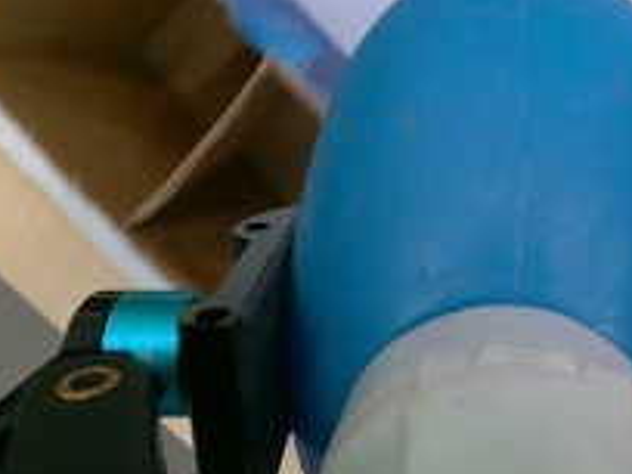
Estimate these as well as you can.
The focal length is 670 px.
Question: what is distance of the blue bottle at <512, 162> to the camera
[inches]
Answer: About 3.1 inches.

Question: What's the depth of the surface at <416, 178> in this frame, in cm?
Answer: About 8.2 centimetres.

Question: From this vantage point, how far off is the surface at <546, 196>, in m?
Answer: About 0.078 metres.

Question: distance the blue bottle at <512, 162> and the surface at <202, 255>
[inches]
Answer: About 10.3 inches.

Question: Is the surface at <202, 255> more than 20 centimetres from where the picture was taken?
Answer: Yes.

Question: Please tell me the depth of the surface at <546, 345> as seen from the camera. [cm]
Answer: About 6.6 centimetres.

